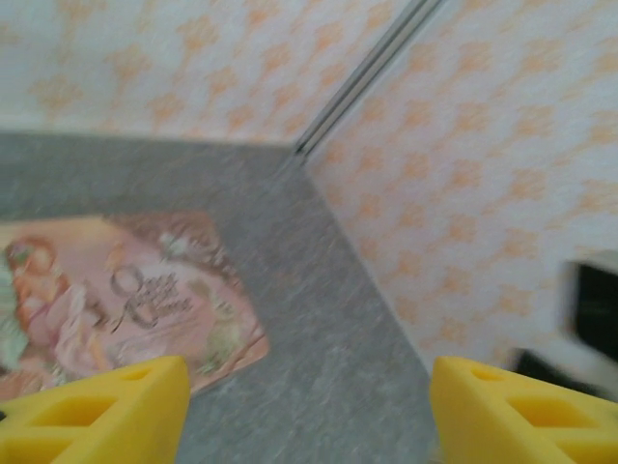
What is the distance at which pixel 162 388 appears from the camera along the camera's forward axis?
79 mm

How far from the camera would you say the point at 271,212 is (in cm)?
63.5

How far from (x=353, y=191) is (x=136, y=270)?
1.773ft

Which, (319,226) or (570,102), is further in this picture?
(319,226)

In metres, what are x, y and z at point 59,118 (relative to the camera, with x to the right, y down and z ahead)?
(-0.319, -0.149, 0.489)

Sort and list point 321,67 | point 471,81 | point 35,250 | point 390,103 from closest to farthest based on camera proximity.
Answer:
point 35,250, point 471,81, point 321,67, point 390,103

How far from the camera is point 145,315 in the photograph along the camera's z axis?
323mm

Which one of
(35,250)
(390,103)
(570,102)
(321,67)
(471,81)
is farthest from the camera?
(390,103)

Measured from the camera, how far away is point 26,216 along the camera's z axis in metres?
0.395

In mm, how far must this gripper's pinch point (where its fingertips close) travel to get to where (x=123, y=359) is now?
254

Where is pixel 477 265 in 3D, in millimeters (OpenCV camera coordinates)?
(298, 56, 651)

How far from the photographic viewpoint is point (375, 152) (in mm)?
756

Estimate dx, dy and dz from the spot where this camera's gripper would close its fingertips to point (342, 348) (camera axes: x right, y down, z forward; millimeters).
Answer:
(54, 134, 461)

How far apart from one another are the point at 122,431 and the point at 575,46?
684mm

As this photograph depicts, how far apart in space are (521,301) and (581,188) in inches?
7.63

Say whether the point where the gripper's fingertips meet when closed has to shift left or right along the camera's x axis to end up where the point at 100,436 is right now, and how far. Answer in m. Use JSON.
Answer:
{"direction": "left", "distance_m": 0.033}

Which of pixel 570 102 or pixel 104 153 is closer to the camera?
pixel 104 153

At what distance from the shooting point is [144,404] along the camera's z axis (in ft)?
0.233

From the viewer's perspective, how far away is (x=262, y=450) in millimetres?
402

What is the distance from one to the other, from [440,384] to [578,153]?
1.954 ft

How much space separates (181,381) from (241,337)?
0.285 metres

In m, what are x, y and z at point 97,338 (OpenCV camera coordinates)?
(-0.160, 0.082, 0.291)

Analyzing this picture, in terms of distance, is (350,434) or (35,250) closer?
(35,250)

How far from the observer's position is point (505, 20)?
57.7 cm

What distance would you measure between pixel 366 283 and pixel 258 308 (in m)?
0.244

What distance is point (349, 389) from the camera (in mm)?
519

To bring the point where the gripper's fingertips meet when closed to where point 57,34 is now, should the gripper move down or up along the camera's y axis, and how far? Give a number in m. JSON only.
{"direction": "up", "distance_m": 0.249}
